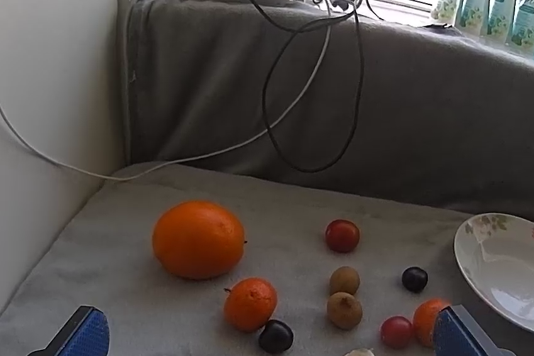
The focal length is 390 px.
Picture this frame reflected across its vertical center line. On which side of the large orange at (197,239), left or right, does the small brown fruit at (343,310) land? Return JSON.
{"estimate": "left"}
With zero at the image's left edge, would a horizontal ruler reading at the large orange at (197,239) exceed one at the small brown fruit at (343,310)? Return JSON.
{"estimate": "no"}
